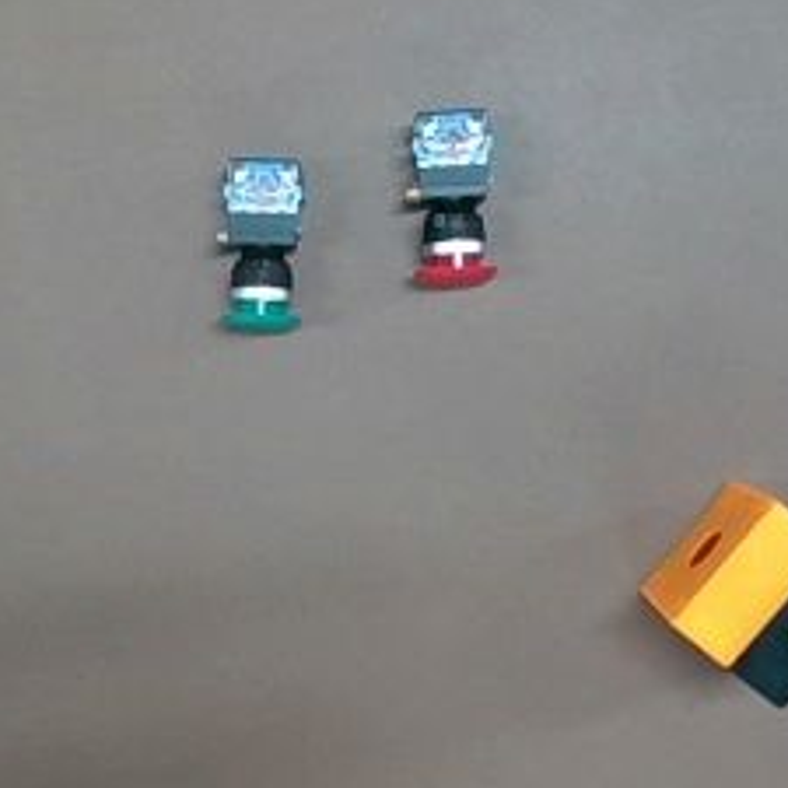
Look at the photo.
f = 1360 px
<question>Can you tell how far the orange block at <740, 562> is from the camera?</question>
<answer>Close to 59.5 cm.</answer>
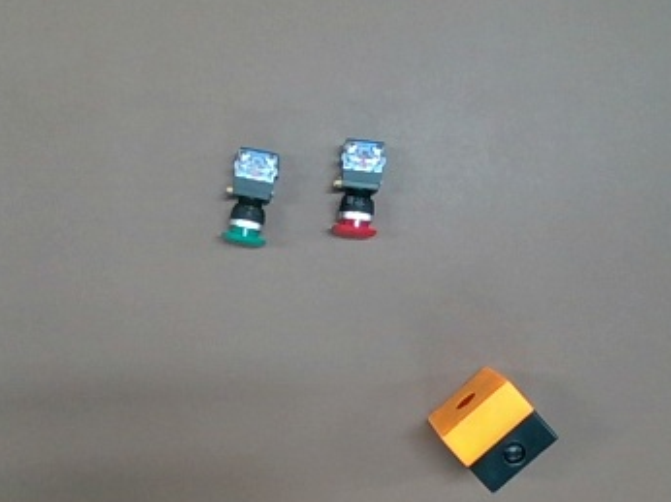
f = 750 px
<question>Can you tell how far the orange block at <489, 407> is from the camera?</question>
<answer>Close to 60.4 cm.</answer>
